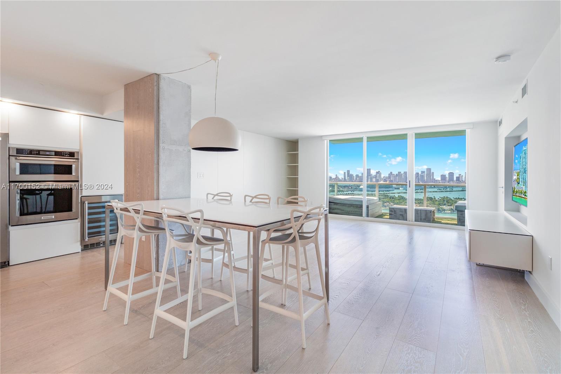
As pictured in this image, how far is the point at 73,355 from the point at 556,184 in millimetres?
3774

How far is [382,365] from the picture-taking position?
5.39 ft

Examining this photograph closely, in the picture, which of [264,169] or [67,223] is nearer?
[67,223]

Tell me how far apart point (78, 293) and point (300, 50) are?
3.21 metres

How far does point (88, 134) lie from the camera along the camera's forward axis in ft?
13.5

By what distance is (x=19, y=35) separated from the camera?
7.76ft

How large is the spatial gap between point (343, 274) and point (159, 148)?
2.64m

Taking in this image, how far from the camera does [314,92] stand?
387 centimetres

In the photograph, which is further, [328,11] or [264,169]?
[264,169]

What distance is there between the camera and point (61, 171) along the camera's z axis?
388cm

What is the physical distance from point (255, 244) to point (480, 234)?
9.68ft

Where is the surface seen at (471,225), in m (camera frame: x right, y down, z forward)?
(2.47, 0.50, 3.47)

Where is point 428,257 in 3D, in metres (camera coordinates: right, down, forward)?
(2.12, 1.01, 3.86)

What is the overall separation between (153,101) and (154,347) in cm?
261

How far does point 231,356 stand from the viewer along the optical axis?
173 centimetres

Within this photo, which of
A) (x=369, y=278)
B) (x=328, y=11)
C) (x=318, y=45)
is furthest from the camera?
(x=369, y=278)

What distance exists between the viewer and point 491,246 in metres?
3.10

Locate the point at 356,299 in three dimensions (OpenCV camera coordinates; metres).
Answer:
(0.72, 1.06, 2.53)

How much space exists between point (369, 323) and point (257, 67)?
2.76m

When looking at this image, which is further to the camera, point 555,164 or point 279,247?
point 279,247

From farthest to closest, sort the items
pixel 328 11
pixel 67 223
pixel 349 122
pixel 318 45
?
pixel 349 122, pixel 67 223, pixel 318 45, pixel 328 11

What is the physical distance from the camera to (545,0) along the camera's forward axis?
1861 mm

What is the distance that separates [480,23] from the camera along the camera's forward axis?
213 centimetres
